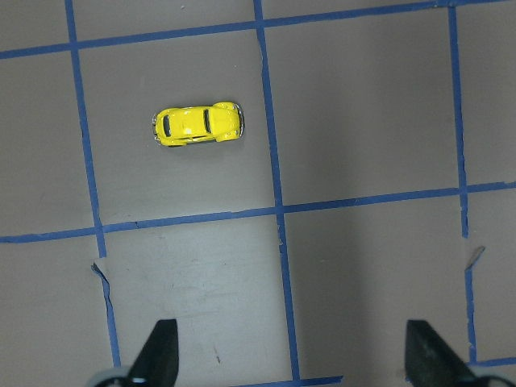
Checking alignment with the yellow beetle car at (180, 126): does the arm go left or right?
Left.
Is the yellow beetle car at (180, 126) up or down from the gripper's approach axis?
Up.
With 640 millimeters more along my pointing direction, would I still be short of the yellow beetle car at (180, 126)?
No.
